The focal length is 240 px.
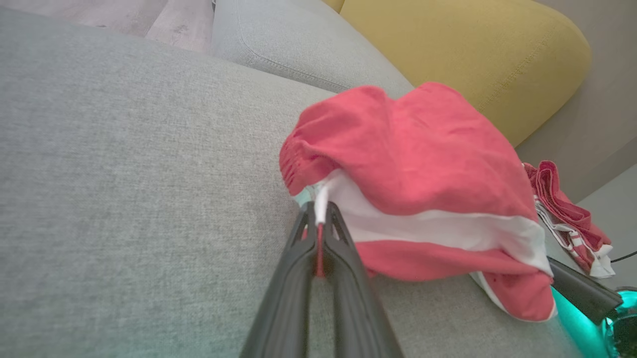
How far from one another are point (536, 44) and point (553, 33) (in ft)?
0.143

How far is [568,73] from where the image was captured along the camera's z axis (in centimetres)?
59.2

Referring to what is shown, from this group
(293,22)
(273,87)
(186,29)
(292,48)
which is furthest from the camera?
(186,29)

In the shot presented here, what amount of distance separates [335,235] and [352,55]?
620 mm

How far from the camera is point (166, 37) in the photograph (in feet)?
3.385

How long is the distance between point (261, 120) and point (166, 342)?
6.24 inches

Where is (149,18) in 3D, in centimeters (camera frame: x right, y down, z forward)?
(-78.6, -80.0, 109.2)

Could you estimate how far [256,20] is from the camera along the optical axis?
527 millimetres

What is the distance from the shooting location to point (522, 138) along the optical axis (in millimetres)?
749

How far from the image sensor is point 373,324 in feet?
0.186

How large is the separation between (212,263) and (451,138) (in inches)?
5.09

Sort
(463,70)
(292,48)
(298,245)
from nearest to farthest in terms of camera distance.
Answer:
(298,245), (292,48), (463,70)

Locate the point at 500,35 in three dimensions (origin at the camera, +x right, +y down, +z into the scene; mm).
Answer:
(460, -392, 593)

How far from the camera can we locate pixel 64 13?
2.785 feet

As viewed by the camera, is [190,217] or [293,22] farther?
[293,22]

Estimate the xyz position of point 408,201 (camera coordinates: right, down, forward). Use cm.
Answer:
(3.5, 0.4, 9.5)

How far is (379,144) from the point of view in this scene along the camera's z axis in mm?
95

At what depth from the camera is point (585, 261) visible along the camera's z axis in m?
0.282

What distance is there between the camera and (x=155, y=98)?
0.545ft

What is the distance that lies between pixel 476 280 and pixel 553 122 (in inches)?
34.24

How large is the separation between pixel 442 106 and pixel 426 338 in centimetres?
15.1

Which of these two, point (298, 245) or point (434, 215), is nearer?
point (298, 245)

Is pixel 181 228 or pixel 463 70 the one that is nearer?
pixel 181 228
